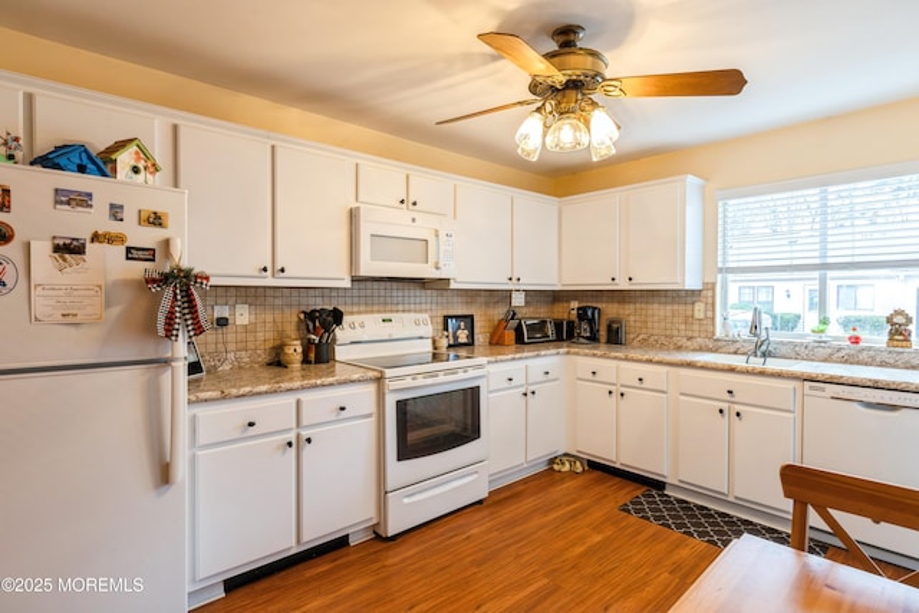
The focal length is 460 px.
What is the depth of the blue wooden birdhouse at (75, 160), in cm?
166.9
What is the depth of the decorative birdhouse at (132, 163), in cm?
186.1
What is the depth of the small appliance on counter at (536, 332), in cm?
397.5
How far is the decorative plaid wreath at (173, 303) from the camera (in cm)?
170.1
